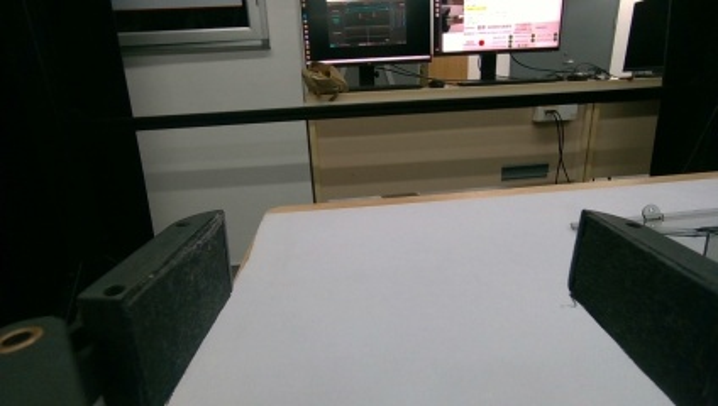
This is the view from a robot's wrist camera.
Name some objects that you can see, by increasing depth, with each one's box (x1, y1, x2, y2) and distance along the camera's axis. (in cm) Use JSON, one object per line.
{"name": "black metal bar", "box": [90, 86, 662, 130], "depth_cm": 111.3}
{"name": "brown crumpled bag", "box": [301, 63, 349, 102], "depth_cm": 131.6}
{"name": "black computer monitor", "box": [623, 0, 669, 76], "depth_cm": 136.4}
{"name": "white power outlet", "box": [533, 105, 577, 122], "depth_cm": 142.8}
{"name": "black computer monitor", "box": [301, 0, 434, 86], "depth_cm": 154.1}
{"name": "black computer monitor", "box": [434, 0, 564, 80], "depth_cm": 166.4}

